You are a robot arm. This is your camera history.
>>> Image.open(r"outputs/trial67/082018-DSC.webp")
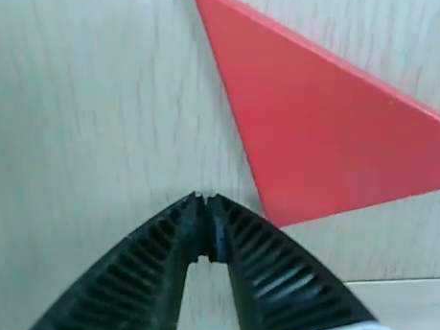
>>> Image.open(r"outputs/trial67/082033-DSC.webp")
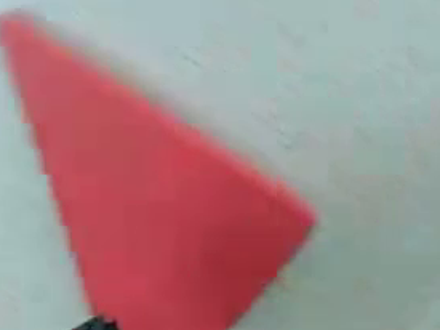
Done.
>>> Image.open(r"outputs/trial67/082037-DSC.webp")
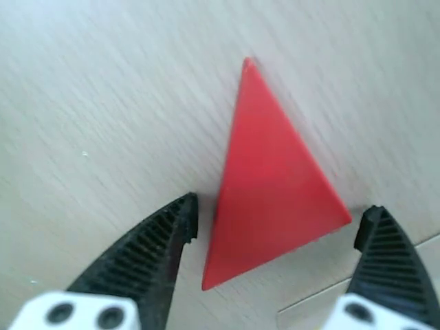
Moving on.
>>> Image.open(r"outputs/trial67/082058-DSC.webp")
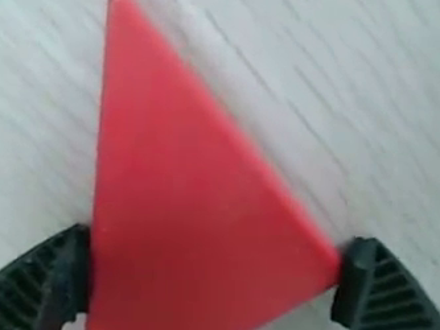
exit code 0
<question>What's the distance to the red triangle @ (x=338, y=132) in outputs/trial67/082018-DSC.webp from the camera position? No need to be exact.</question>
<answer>roughly 12cm</answer>
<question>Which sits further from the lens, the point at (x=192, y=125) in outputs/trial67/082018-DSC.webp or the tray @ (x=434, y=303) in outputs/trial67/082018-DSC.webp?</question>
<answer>the tray @ (x=434, y=303) in outputs/trial67/082018-DSC.webp</answer>
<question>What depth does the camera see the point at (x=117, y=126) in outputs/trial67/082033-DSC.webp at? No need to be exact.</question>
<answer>roughly 15cm</answer>
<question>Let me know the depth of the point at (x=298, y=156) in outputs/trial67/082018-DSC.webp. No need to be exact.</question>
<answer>roughly 12cm</answer>
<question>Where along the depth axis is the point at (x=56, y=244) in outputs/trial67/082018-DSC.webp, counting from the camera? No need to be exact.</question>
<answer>roughly 15cm</answer>
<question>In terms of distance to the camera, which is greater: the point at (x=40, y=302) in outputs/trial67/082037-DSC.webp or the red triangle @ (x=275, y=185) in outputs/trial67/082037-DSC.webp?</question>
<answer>the red triangle @ (x=275, y=185) in outputs/trial67/082037-DSC.webp</answer>
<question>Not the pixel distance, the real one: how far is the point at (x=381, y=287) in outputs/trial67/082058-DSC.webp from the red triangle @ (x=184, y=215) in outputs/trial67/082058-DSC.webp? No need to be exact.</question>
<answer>roughly 4cm</answer>
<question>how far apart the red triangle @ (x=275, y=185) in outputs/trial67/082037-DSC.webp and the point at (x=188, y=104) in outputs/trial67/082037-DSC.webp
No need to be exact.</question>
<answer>roughly 4cm</answer>
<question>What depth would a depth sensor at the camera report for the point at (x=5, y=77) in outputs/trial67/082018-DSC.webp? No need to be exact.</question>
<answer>roughly 12cm</answer>
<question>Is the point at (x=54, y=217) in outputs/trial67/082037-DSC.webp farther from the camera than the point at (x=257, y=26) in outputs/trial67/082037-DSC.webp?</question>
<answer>yes</answer>
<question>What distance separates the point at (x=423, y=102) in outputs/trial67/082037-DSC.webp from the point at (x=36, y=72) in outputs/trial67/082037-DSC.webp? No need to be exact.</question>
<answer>roughly 12cm</answer>
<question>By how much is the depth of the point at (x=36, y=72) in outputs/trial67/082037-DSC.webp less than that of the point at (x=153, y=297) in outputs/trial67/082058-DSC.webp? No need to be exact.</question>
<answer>2cm</answer>
